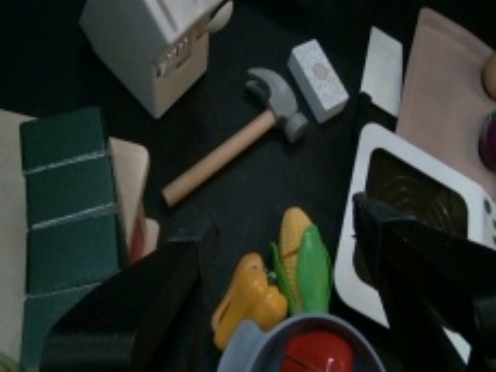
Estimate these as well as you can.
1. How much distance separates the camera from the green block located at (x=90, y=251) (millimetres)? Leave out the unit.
146
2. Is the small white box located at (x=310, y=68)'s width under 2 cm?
No.
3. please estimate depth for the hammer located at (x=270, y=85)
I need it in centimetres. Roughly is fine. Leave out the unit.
36
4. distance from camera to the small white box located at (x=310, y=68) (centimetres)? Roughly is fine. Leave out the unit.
39
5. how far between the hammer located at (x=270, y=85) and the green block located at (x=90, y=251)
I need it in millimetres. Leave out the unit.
241
